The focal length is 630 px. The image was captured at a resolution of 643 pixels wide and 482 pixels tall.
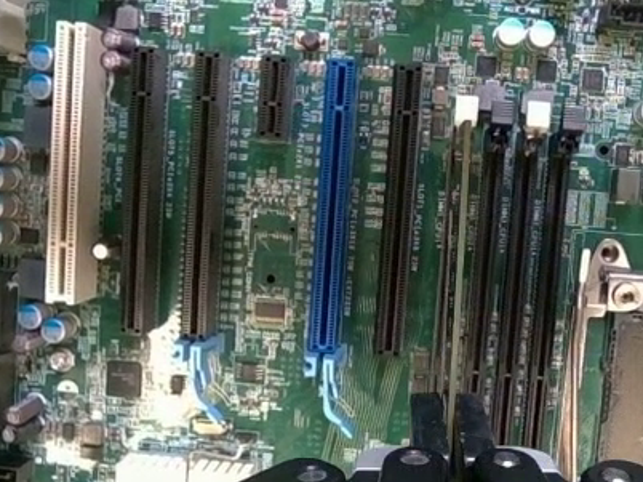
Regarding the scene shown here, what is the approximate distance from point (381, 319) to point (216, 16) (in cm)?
10.8

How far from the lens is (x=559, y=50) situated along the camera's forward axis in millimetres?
187

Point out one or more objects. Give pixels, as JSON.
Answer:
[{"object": "ram", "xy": [456, 260]}]

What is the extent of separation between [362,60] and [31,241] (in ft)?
0.401

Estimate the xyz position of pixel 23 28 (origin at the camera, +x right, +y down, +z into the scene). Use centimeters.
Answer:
(-9.3, -6.7, 20.8)

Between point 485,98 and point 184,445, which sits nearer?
point 485,98

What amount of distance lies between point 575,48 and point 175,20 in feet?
0.412

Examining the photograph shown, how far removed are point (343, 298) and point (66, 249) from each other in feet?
0.279

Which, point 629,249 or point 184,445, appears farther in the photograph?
point 184,445

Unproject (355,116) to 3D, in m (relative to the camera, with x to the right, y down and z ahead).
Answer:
(0.011, -0.039, 0.196)

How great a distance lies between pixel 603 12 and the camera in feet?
0.589

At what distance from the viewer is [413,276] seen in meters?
0.199

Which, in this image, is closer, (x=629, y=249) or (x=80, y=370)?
(x=629, y=249)

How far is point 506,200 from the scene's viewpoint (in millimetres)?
191

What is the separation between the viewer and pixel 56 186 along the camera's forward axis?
197 millimetres

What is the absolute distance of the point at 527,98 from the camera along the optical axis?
0.179m

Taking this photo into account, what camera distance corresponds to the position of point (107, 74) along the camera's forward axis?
0.206 m

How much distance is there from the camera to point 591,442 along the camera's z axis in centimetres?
19.4
